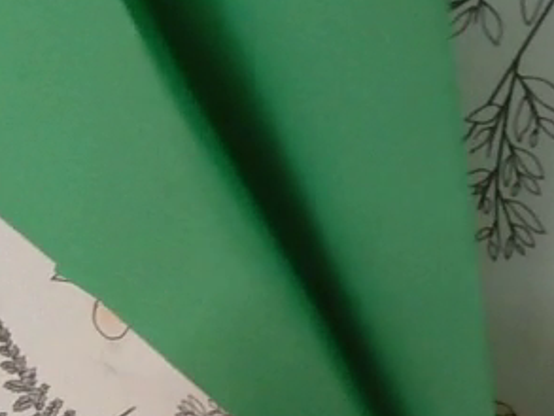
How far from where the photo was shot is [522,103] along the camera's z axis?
0.295ft

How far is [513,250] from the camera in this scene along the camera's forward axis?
9.3 centimetres

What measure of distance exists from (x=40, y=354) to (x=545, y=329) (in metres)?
0.091

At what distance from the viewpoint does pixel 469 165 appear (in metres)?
0.094

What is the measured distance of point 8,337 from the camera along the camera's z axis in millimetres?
144

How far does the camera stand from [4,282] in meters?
0.142

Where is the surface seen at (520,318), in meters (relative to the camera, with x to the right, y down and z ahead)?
(0.032, 0.015, 0.094)

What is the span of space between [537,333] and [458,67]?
3.6 cm

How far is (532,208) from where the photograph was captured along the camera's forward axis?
0.299 feet

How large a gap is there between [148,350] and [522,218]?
0.220ft

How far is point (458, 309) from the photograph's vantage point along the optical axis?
8.7 centimetres

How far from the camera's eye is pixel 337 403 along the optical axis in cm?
9.5

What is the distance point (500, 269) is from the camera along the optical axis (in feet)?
0.310

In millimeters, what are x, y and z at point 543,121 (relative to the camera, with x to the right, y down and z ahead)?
(33, -11, 89)

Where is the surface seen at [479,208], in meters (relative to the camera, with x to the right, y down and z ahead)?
(0.027, 0.000, 0.095)
